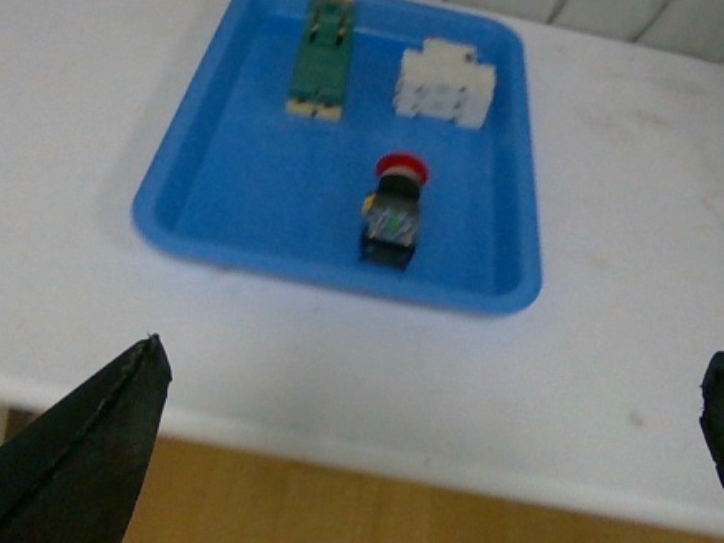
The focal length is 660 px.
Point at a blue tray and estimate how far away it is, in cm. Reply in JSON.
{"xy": [254, 187], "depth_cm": 46.4}
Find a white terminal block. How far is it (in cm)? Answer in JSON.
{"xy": [444, 85], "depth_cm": 51.5}
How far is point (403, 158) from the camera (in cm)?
45.6
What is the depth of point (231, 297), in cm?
40.4
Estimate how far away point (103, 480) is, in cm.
8.1
